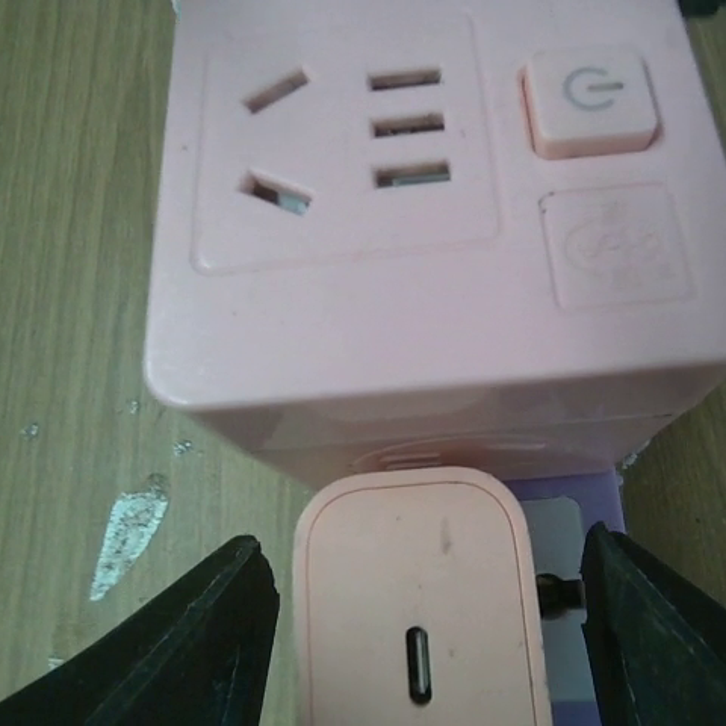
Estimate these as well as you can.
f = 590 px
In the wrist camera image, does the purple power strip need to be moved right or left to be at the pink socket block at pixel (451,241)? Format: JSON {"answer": "left"}
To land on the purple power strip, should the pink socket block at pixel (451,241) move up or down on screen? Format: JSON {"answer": "down"}
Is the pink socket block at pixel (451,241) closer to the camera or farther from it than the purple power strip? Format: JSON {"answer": "closer"}
